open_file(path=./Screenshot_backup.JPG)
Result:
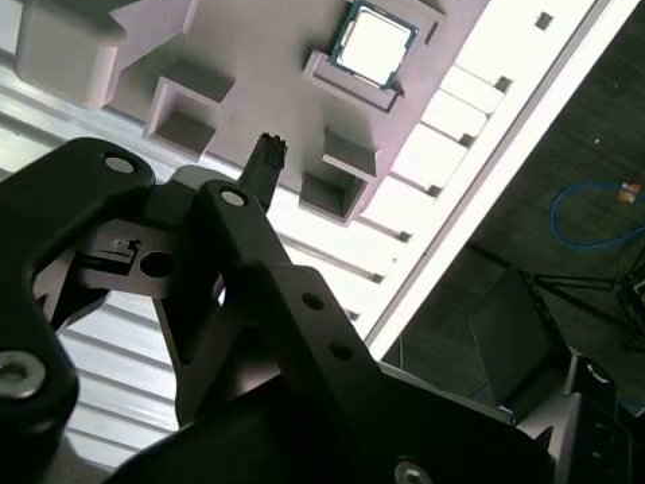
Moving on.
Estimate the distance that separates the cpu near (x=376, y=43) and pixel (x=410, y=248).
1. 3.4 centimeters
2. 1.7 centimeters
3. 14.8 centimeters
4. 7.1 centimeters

3

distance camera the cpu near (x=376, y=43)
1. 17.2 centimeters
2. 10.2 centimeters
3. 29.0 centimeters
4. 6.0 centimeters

3

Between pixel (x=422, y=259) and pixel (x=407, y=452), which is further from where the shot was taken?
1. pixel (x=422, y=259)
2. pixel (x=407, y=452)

1

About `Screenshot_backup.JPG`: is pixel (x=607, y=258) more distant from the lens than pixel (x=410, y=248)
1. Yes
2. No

1

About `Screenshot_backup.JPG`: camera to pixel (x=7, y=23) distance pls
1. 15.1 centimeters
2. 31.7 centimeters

2

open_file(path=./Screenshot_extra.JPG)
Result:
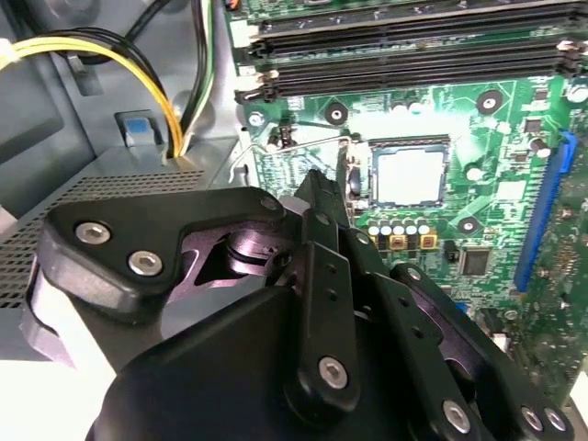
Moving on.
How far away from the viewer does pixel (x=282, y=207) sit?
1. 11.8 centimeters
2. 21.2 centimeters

1

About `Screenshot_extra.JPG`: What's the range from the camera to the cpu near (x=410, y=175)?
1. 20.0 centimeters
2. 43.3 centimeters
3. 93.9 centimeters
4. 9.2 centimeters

1

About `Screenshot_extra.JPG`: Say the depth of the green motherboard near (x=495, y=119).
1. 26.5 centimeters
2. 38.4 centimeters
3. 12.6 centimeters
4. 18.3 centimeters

4

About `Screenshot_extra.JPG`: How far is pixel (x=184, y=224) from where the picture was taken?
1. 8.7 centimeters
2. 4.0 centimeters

1

